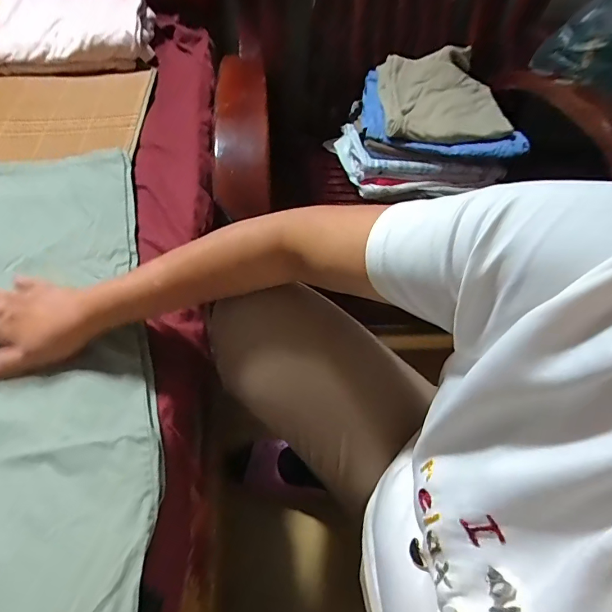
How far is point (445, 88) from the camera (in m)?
0.754
